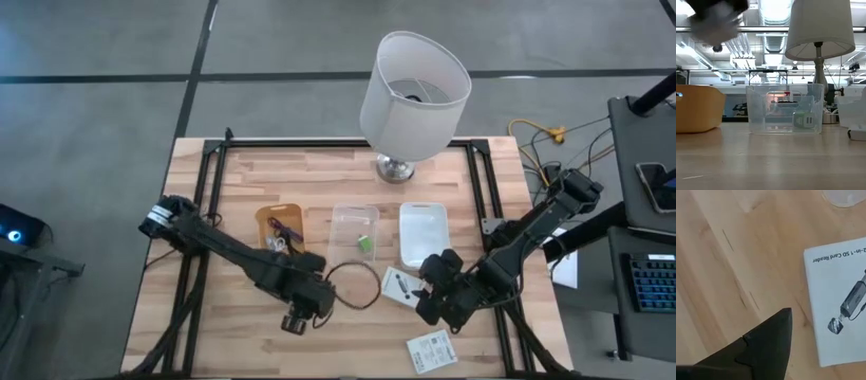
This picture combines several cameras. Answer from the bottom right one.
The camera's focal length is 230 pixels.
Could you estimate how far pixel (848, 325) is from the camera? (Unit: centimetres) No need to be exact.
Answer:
20 centimetres.
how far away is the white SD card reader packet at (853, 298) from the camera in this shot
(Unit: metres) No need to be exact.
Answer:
0.21 metres.
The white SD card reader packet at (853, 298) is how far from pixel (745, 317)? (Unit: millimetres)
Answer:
120 millimetres.
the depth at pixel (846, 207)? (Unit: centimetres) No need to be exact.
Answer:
24 centimetres.
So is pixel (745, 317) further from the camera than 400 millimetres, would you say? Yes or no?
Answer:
No.
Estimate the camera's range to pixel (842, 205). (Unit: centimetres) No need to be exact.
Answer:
24 centimetres.
